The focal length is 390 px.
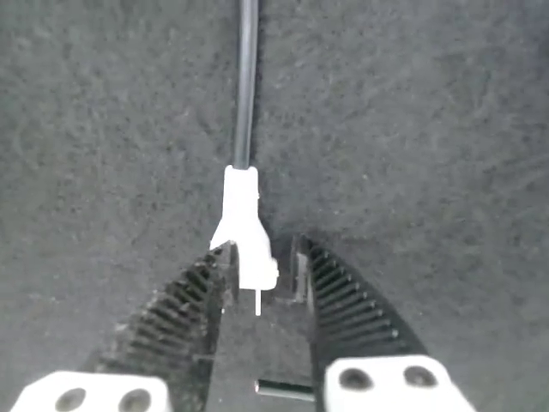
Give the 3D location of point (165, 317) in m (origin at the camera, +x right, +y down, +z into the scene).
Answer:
(-0.028, 0.027, 0.096)

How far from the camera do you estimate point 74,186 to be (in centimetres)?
13.2

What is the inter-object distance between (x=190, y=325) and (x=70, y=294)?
0.09 metres

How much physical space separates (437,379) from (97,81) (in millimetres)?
117

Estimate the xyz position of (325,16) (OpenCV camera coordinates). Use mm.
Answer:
(12, -50, 102)

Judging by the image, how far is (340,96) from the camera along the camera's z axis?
111 millimetres

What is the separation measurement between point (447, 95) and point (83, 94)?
10.7 centimetres

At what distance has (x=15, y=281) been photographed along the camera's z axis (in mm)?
153

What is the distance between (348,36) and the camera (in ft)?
0.34

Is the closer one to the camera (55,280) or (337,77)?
(337,77)

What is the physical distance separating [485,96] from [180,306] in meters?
0.10

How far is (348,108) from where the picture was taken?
11.3cm

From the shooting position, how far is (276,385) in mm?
169

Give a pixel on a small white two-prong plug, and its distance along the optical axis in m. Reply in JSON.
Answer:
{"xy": [242, 233], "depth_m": 0.129}

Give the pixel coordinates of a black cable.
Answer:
(247, 77)

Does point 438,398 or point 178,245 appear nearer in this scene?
point 438,398

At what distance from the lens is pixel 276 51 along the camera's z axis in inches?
4.23

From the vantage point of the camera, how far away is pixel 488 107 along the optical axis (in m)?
0.11

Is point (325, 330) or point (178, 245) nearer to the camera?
point (325, 330)
